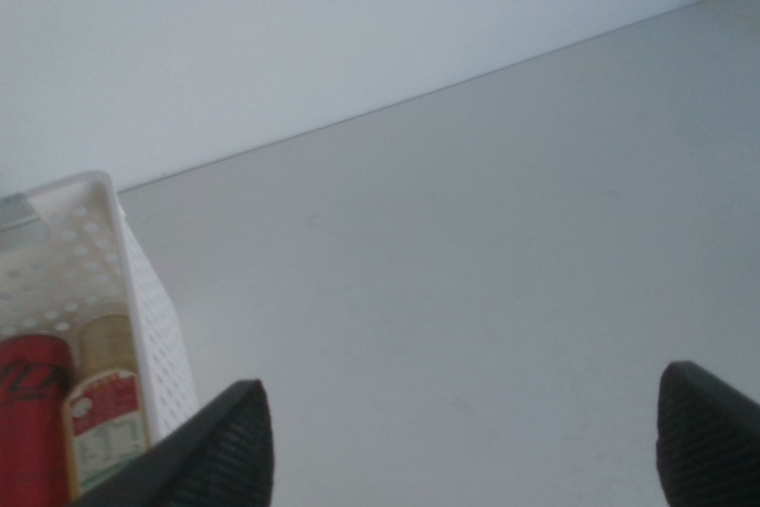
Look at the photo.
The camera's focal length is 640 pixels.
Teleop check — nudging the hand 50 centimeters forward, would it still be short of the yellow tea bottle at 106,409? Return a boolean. False
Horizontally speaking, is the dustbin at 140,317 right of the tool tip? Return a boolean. False
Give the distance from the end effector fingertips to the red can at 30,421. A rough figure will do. That's about 40 centimeters.
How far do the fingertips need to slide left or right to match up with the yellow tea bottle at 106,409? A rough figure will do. Maybe 23 centimeters left.
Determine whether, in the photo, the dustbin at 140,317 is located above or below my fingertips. In the photo, the dustbin at 140,317 is above the fingertips.
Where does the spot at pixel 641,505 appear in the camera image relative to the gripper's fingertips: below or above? The spot at pixel 641,505 appears below the gripper's fingertips in the camera image.
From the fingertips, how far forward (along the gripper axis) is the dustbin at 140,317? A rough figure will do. About 22 centimeters along the axis.
